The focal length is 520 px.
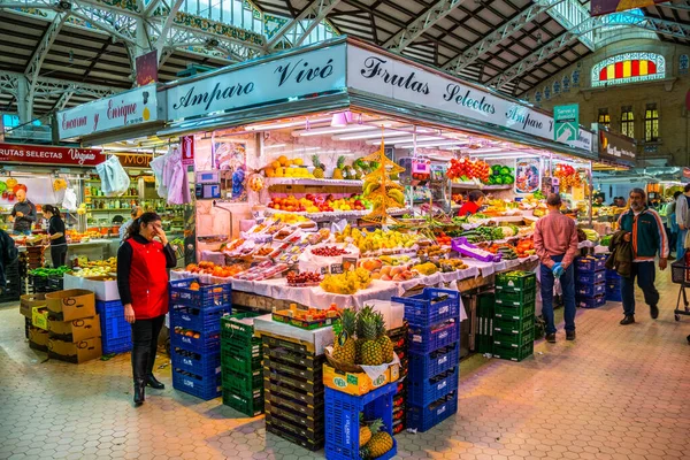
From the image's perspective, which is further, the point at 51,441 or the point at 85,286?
the point at 85,286

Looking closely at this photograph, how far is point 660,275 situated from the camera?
470 inches

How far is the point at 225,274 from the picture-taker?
17.4ft

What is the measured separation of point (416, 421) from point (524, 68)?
26.7 metres

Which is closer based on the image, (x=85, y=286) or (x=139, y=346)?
(x=139, y=346)

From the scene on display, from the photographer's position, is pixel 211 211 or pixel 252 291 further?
pixel 211 211

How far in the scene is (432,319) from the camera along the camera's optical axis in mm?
3945

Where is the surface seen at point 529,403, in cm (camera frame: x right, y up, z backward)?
(160, -150, -449)

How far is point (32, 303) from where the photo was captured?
6.32 metres

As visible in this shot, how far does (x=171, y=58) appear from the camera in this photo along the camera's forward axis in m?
20.7

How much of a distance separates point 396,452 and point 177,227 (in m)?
9.29

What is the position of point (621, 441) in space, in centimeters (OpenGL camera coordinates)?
(202, -154, -378)

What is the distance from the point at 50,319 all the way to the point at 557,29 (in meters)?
25.9

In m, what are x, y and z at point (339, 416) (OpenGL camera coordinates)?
(-0.03, -1.21, -3.34)

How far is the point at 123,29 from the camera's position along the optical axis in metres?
15.7

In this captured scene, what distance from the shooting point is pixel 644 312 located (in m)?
7.95

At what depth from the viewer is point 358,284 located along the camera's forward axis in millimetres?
4500

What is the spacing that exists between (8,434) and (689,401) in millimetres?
5628

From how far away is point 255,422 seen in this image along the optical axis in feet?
13.6

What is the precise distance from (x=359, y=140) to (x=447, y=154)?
7.51 feet

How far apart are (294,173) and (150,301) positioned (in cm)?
351

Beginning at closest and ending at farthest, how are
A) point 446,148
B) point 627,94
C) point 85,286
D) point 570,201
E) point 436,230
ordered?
point 85,286
point 436,230
point 446,148
point 570,201
point 627,94

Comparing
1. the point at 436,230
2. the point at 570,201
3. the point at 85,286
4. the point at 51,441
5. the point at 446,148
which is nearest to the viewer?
the point at 51,441
